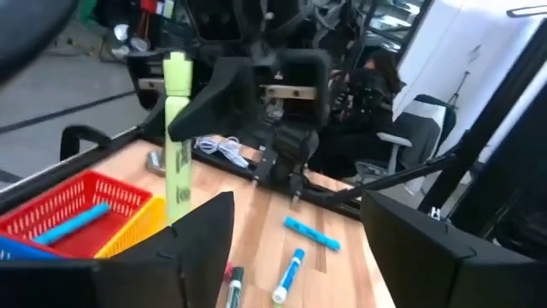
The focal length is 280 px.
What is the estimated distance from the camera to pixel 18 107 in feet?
7.321

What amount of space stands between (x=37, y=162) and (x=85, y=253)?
1.852m

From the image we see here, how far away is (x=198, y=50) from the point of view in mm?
225

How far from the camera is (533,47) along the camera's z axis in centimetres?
50.2

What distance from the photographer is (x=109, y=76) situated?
11.596ft

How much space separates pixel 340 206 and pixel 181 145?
22.34 inches

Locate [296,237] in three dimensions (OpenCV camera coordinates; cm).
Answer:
(4.2, 16.2, 55.4)

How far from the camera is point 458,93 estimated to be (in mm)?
3626

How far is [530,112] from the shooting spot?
7.826ft

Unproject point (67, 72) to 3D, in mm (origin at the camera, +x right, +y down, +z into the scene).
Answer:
(-2402, -976, 3172)

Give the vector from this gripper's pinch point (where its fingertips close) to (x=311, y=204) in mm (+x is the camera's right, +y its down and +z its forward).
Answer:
(80, 98, 578)

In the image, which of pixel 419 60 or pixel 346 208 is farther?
pixel 419 60

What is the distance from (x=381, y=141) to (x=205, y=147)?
1591 mm

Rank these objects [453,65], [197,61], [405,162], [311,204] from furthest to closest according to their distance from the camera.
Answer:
[453,65], [405,162], [311,204], [197,61]

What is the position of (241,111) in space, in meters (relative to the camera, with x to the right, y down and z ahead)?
(-0.027, -0.036, 0.225)

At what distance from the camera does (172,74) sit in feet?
0.621

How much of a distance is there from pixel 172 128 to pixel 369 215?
13.3cm

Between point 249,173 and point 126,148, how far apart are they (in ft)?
0.945

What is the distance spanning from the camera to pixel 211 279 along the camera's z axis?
0.079m

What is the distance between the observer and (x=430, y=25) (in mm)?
3602

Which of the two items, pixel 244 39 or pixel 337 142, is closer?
pixel 244 39

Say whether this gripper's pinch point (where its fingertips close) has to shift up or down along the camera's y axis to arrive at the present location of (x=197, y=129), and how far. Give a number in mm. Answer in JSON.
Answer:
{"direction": "up", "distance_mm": 38}

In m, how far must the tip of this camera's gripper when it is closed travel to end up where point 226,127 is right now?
0.130

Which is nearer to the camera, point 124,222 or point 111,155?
point 124,222

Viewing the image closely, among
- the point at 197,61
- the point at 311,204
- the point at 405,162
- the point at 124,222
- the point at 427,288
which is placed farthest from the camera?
the point at 405,162

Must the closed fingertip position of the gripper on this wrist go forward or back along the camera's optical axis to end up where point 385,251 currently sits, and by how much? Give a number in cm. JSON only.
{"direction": "back", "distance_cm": 2.1}

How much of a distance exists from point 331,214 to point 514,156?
8.548 feet
